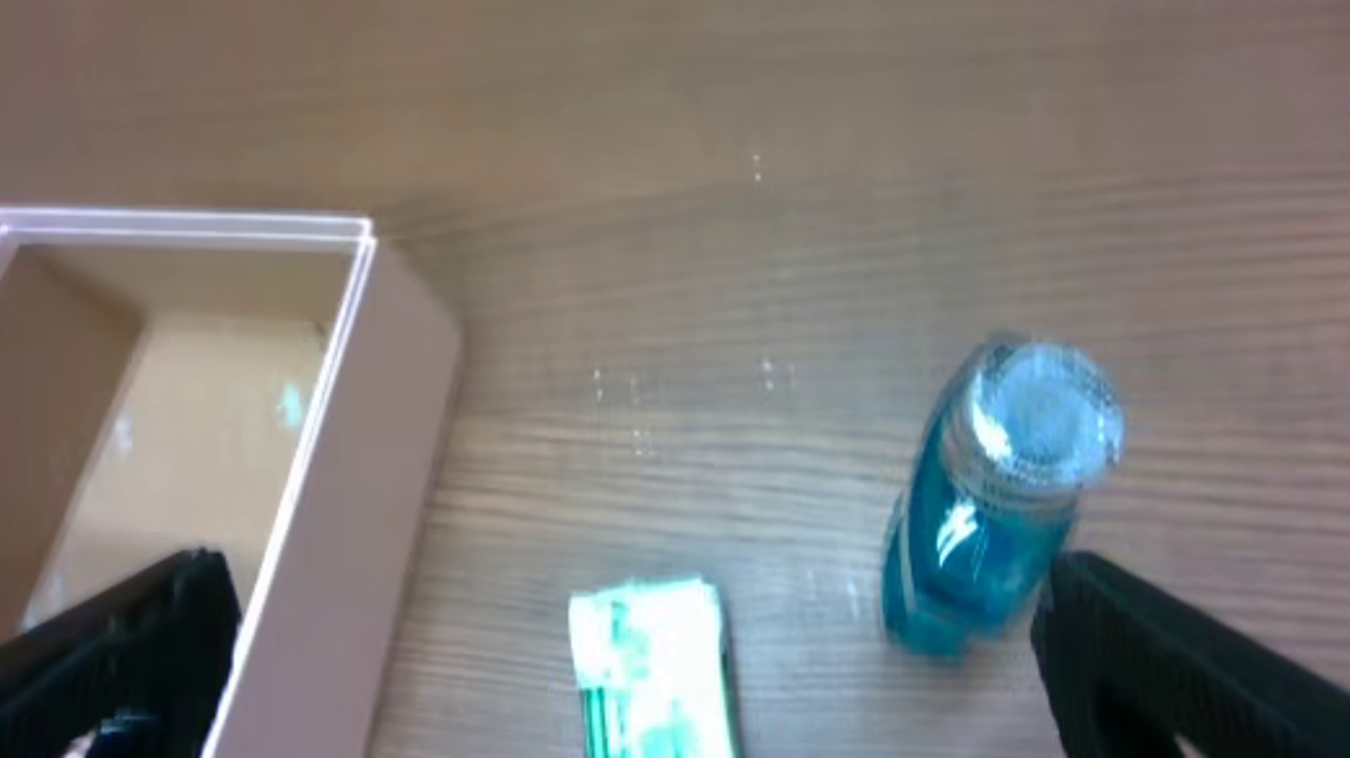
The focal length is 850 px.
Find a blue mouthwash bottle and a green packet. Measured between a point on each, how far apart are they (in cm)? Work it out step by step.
Blue mouthwash bottle: pixel (1026, 424), depth ≈ 17.0 cm
Green packet: pixel (645, 626), depth ≈ 30.3 cm
Difference in the image plane ≈ 12.0 cm
Depth difference = 30.3 - 17.0 = 13.3 cm
Distance = √(difference in the image plane² + depth difference²) = √(12.0² + 13.3²) = 17.9 cm
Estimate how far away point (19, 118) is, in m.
0.55
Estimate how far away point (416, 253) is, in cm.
43.3
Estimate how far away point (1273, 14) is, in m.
0.39
